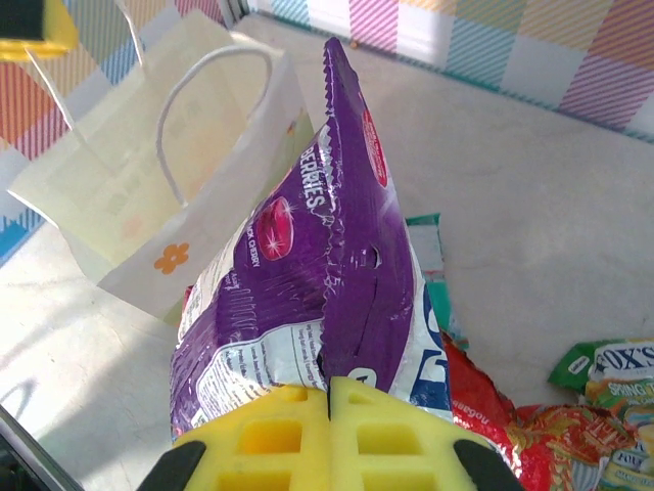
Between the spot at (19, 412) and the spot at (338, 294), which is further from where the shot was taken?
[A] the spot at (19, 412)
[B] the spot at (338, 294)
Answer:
[A] the spot at (19, 412)
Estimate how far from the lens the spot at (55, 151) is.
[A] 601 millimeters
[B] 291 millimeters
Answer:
[B] 291 millimeters
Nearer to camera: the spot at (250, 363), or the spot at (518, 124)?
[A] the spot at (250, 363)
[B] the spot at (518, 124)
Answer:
[A] the spot at (250, 363)
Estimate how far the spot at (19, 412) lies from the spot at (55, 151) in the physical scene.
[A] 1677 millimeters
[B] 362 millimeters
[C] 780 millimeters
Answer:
[B] 362 millimeters
